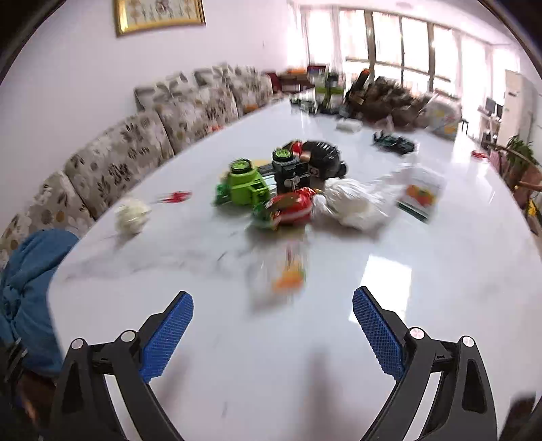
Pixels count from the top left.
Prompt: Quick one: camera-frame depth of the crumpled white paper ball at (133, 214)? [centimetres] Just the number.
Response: 23.5

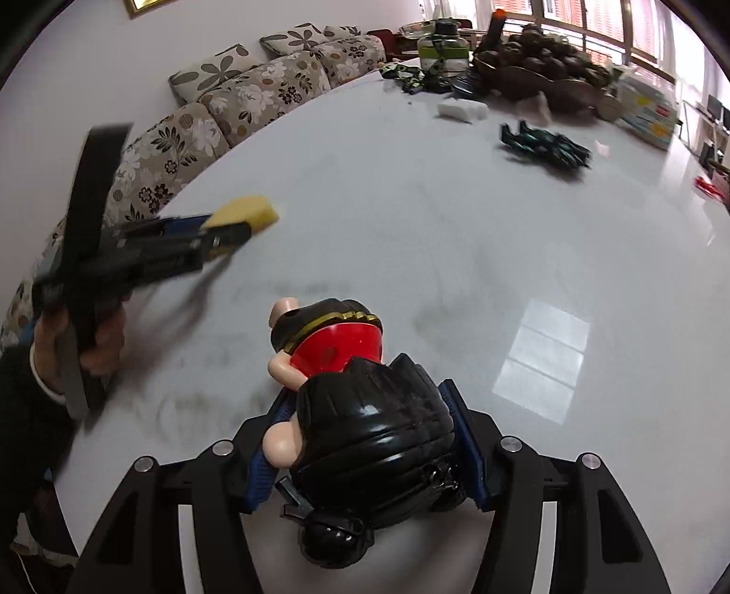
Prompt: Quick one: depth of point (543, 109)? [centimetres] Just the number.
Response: 25.1

